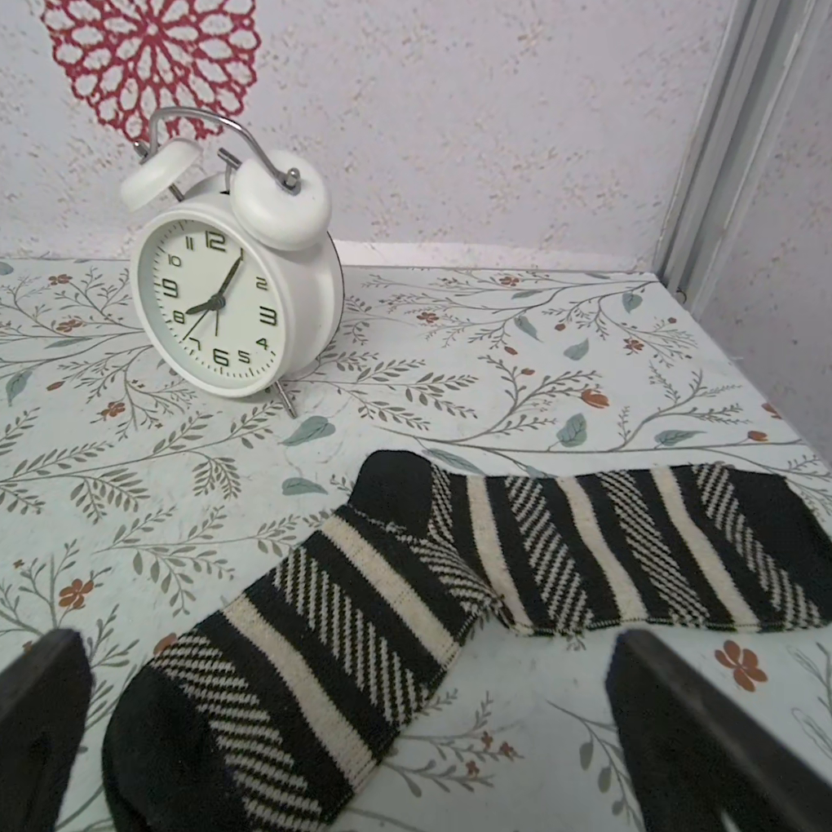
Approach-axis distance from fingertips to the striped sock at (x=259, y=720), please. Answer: about 5.0 centimeters
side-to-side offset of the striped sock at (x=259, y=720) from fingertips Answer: left by 3.1 centimeters
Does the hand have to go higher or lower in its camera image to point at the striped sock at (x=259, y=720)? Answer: down
